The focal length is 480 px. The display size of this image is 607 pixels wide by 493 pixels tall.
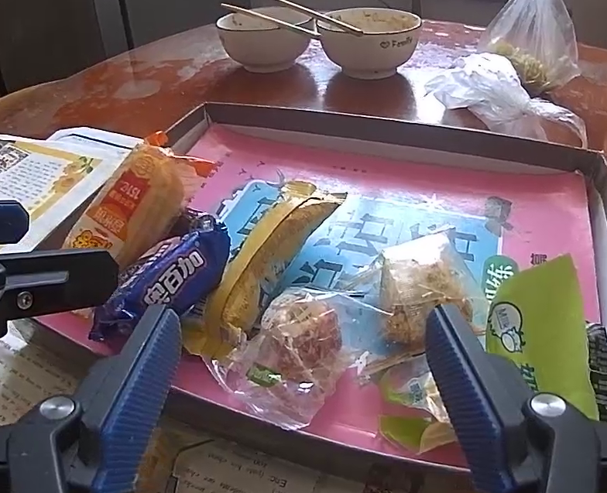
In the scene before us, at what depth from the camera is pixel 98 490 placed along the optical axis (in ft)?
0.216

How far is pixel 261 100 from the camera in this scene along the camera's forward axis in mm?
458

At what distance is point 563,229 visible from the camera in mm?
254

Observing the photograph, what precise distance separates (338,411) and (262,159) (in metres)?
0.206

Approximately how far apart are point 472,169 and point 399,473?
220 millimetres

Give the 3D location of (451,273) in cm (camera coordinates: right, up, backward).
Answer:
(6.5, -1.3, -20.2)

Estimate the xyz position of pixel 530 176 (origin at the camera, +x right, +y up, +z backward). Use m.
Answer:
(0.153, 0.044, -0.291)

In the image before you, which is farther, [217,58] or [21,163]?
[217,58]

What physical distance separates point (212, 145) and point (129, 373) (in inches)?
11.06

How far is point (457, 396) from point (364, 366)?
10.1 centimetres

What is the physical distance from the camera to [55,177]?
1.208 feet

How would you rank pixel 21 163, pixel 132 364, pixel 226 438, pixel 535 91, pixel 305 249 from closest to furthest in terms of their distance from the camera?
pixel 132 364 → pixel 226 438 → pixel 305 249 → pixel 21 163 → pixel 535 91

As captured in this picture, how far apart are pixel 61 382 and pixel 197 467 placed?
8.6cm

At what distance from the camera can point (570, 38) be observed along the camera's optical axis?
1.270 ft

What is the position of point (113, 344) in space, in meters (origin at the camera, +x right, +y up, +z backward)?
(-0.092, -0.049, -0.217)

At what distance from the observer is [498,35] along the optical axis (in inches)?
17.57

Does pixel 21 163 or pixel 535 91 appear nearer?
pixel 21 163

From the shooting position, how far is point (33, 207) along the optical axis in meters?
0.336

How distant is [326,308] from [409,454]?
0.226ft

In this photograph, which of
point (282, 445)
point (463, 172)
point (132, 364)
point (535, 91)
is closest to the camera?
point (132, 364)

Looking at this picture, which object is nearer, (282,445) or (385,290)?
(282,445)

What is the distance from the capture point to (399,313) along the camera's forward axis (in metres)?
0.193

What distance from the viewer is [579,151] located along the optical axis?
27.2cm
